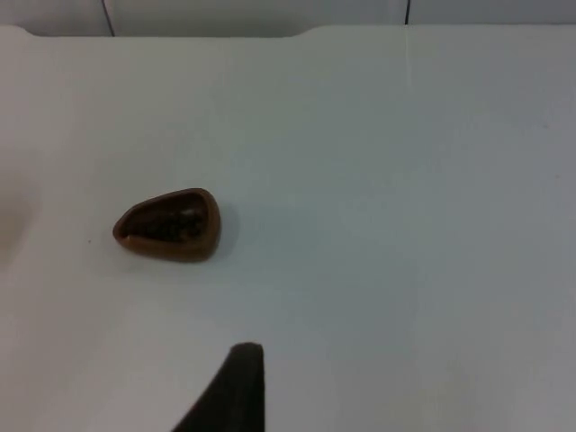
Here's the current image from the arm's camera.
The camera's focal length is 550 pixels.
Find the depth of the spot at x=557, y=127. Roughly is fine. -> ~578 mm
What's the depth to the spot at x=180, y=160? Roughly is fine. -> ~571 mm
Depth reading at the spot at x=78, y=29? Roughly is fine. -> ~756 mm
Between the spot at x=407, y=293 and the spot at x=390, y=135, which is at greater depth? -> the spot at x=390, y=135
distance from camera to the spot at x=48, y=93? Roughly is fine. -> ~656 mm
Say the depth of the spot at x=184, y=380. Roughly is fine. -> ~415 mm
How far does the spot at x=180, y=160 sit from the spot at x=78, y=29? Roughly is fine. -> ~325 mm
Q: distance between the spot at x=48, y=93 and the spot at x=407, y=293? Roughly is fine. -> ~483 mm
